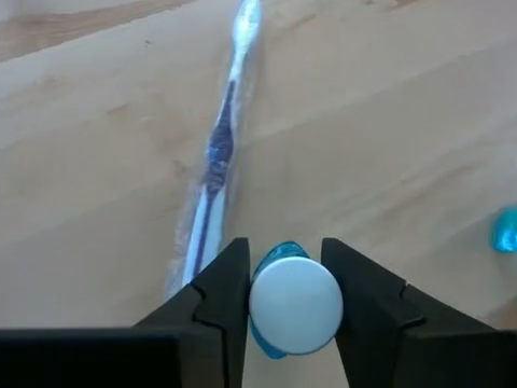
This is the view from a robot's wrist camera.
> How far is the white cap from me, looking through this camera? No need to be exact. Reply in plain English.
The white cap appears at a camera distance of 8 cm.
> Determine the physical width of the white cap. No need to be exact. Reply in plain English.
The physical width of the white cap comes out to 2 cm.
